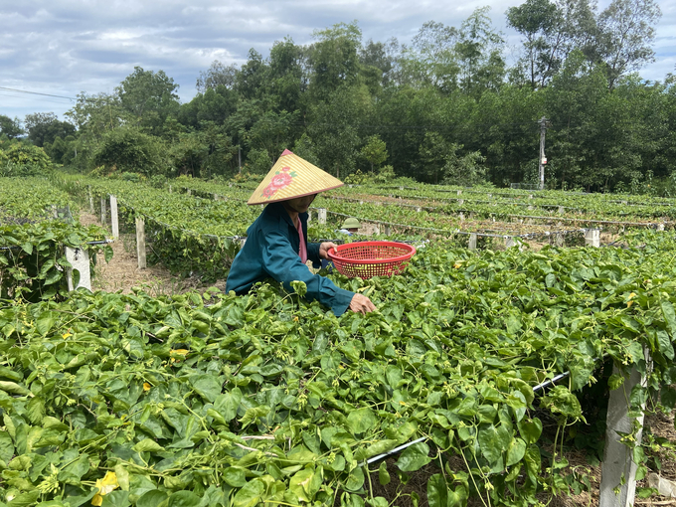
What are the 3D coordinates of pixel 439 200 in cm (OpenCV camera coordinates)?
(435, -227, 1948)

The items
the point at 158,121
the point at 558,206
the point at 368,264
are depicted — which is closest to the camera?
the point at 368,264

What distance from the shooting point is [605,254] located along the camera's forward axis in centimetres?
345

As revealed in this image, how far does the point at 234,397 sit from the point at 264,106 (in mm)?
52236

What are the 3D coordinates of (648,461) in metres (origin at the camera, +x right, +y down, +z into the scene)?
(1.98, 1.33, 2.91)

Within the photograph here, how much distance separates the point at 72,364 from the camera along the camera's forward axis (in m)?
1.55

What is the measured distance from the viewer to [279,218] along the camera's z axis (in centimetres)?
271

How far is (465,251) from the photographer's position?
3.57 meters

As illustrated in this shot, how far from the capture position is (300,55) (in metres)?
54.0

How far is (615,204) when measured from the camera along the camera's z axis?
14039 mm

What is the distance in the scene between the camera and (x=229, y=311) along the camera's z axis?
2.15m

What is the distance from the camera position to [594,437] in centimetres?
301

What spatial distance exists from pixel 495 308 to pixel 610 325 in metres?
0.49

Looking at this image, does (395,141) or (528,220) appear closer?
(528,220)

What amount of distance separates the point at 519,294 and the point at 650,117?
113 ft

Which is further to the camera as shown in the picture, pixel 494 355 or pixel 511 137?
pixel 511 137

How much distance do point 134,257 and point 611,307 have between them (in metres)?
9.44

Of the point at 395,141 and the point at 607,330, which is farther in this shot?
the point at 395,141

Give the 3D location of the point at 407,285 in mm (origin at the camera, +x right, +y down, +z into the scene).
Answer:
(407, 190, 2689)

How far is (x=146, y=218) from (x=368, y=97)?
128 ft

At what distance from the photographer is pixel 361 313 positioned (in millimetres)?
2186

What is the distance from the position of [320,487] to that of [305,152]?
3573cm

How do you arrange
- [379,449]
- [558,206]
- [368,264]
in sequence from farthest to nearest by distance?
[558,206] > [368,264] > [379,449]
